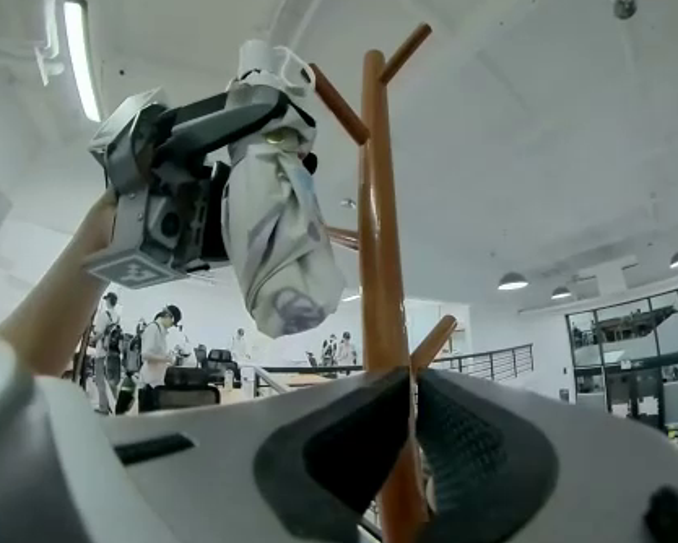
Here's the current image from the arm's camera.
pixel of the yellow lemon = Not found.
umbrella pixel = (283, 241)
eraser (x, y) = No eraser in view.
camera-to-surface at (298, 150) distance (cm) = 16.8
